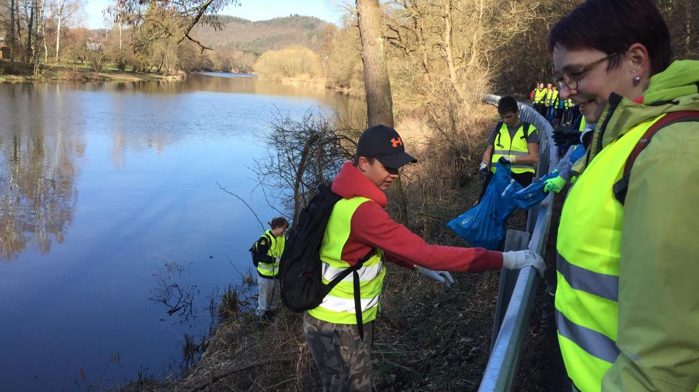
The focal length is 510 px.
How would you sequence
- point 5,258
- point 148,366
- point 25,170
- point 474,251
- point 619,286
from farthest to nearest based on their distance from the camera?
point 25,170 > point 5,258 > point 148,366 > point 474,251 > point 619,286

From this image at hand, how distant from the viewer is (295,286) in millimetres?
2766

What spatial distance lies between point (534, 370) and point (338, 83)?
172 ft

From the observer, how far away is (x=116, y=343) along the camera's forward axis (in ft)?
28.1

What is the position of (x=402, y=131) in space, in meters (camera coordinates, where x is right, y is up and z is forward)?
(1.81, 2.18, 17.39)

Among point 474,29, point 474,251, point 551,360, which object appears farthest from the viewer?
point 474,29

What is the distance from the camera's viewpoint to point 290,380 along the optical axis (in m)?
5.26

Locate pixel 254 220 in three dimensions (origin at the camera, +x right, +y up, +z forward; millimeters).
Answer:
(-2610, -673, 14055)

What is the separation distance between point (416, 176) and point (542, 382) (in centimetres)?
912

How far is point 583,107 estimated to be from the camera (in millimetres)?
1592

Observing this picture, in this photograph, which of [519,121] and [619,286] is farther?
[519,121]

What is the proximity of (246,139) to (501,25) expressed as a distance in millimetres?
13611

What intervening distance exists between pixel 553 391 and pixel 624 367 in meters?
2.41

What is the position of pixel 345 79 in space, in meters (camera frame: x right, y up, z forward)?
(-0.34, 10.76, 47.25)

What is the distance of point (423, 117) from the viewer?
60.1 ft

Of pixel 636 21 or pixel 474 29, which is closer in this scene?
pixel 636 21

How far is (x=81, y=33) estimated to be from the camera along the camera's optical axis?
72000mm

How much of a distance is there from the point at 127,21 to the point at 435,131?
8.20m

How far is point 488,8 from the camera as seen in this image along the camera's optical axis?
2428cm

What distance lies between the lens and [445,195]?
1125 centimetres

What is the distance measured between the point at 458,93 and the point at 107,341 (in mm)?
11271

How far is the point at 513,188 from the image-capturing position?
5.35 meters

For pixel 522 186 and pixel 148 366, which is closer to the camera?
pixel 522 186
